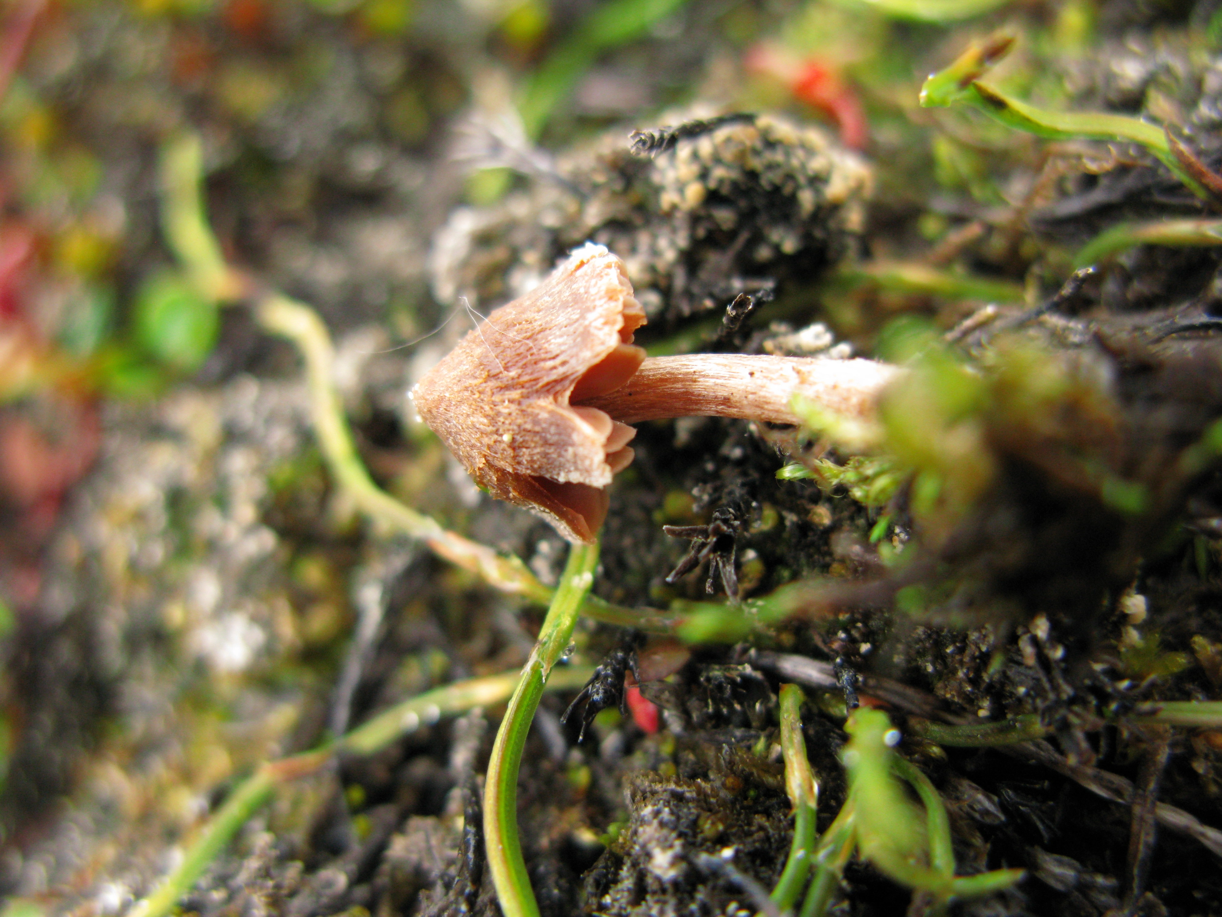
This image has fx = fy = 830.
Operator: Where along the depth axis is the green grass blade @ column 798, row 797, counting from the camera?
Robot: 0.035 metres, roughly.
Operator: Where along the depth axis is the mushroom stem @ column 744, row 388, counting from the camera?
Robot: 0.038 metres, roughly.
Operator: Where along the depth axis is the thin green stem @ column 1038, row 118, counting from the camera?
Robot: 0.039 metres, roughly.
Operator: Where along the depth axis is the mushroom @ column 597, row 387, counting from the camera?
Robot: 0.038 metres, roughly.
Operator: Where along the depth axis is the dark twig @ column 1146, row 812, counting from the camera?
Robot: 0.035 metres, roughly.
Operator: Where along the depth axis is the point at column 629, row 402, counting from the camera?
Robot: 0.039 metres, roughly.
